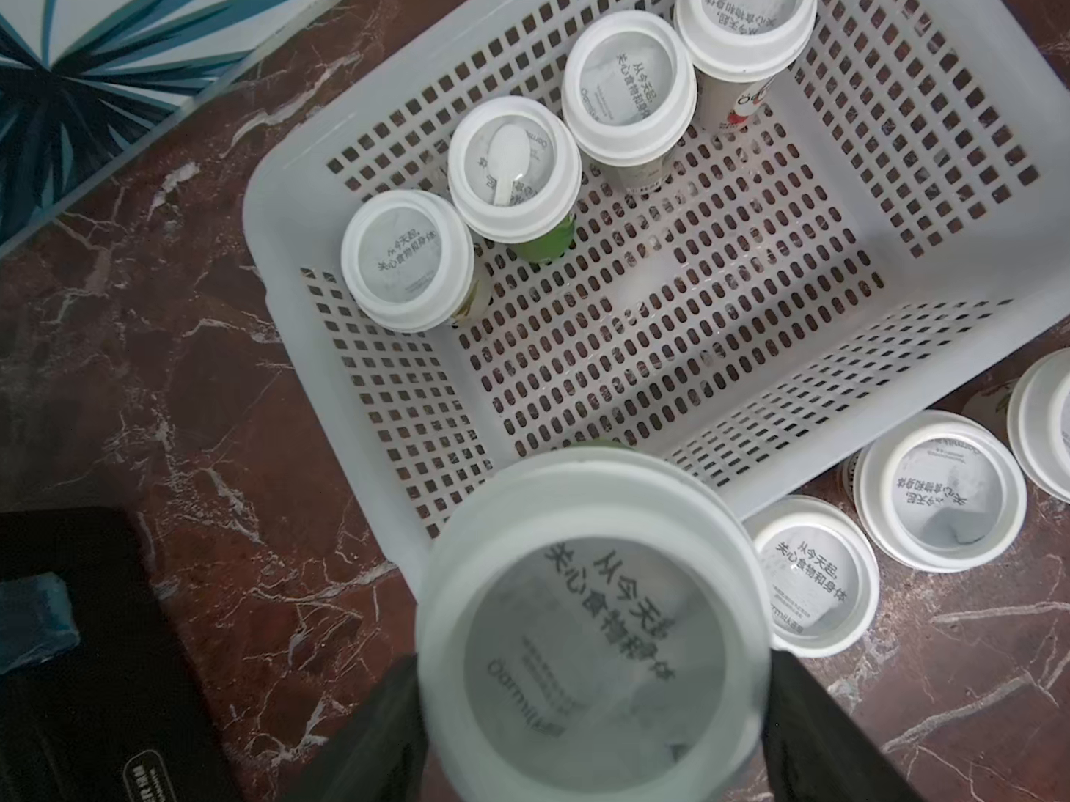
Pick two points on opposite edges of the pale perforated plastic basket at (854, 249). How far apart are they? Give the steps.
Physical size ≈ 35.8 cm
Edges: (326, 433), (1004, 8)
Size in the image = sqrt((1004 - 326)^2 + (433 - 8)^2) = 800 px
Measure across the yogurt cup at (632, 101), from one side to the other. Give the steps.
Physical size ≈ 6.9 cm
Edges: (564, 74), (688, 123)
Size in the image = sqrt((688 - 564)^2 + (123 - 74)^2) = 133 px
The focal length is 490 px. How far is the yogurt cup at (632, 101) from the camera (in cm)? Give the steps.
Distance from the camera = focal length * physical size / size in the image = 490 * 6.9 / 133 = 25.4 cm
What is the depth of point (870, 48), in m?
0.257
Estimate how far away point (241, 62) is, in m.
0.392
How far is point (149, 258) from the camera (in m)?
0.382
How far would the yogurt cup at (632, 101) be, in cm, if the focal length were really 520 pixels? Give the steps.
Distance from the camera = focal length * physical size / size in the image = 520 * 6.9 / 133 = 27.0 cm
